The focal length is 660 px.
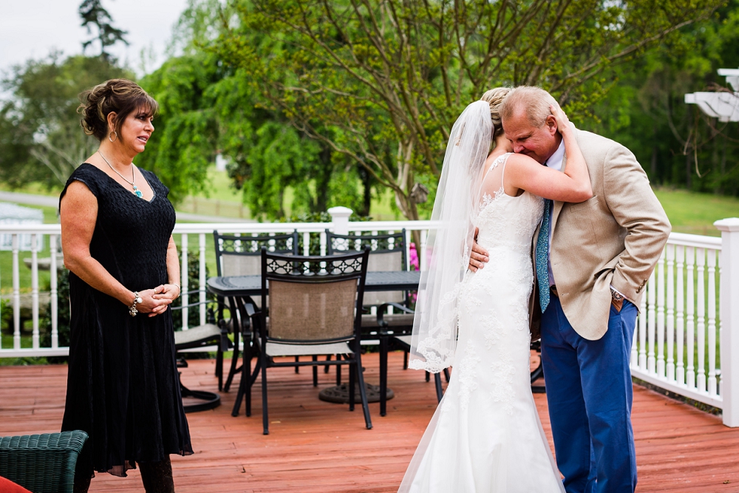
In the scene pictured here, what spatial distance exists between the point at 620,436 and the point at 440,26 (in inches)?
195

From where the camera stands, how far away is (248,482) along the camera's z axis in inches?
124

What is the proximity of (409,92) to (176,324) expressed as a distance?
344 cm

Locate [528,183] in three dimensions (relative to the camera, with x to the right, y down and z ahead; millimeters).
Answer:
(594, -235, 2484)

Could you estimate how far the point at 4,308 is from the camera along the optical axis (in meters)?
7.76

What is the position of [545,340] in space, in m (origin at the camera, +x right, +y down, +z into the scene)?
(0.72, 0.38, 2.71)

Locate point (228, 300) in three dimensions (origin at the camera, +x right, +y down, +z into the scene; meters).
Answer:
(-0.99, 0.38, 4.65)

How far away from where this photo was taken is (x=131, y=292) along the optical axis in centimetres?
244

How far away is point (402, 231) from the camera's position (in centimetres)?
543

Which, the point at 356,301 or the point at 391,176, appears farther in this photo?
the point at 391,176

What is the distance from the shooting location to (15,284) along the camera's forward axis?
5.03m

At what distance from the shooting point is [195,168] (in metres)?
13.7

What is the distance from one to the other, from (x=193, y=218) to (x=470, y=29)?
25911 mm

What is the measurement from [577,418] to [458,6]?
15.7ft

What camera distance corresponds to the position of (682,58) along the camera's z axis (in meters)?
13.1

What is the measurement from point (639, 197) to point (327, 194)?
12428 mm

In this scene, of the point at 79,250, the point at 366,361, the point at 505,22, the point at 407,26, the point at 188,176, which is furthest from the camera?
the point at 188,176

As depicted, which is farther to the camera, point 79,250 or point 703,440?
point 703,440

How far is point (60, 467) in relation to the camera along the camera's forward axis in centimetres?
191

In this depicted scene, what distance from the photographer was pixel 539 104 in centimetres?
243

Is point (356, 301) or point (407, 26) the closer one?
point (356, 301)

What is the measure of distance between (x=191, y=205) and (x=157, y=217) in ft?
103

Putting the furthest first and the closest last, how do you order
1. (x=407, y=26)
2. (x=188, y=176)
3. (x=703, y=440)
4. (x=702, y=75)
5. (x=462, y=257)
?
(x=702, y=75), (x=188, y=176), (x=407, y=26), (x=703, y=440), (x=462, y=257)
